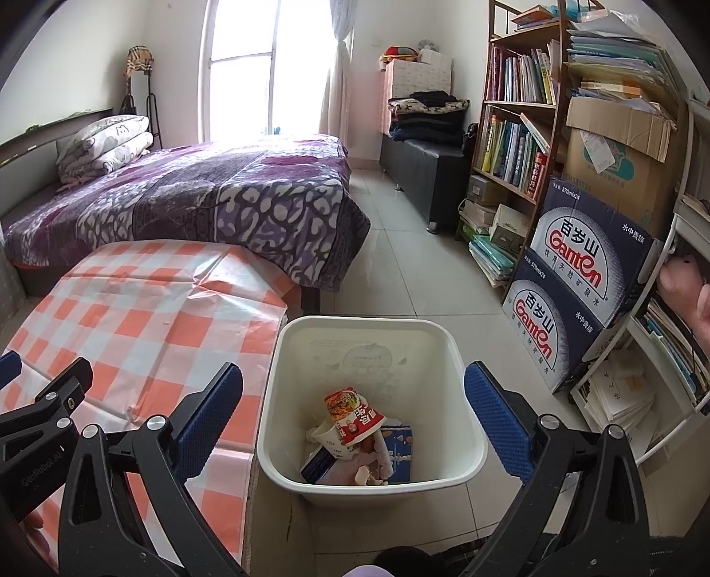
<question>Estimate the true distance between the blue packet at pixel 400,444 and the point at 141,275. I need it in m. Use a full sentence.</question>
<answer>Going straight from the blue packet at pixel 400,444 to the point at 141,275 covers 0.546 meters.</answer>
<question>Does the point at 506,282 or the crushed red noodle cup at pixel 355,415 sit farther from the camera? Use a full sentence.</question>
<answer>Between the point at 506,282 and the crushed red noodle cup at pixel 355,415, the one lying at greater depth is the point at 506,282.</answer>
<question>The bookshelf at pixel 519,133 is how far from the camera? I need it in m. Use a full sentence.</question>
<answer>The z-distance from the camera to the bookshelf at pixel 519,133 is 0.732 meters.</answer>
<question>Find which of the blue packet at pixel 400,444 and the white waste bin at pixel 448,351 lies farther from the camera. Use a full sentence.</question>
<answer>Seen from the camera, of the blue packet at pixel 400,444 and the white waste bin at pixel 448,351 the further one is the blue packet.</answer>
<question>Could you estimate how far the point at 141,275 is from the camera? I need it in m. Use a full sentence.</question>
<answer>Measured from the camera, the point at 141,275 is 0.385 meters away.</answer>
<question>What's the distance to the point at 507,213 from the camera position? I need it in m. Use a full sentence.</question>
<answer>From the lens, the point at 507,213 is about 0.832 meters away.</answer>
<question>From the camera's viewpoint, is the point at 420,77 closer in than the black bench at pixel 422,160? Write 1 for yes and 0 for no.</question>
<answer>0</answer>
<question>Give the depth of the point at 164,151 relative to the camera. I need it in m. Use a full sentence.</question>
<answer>The distance from the camera to the point at 164,151 comes out to 1.500 meters.</answer>
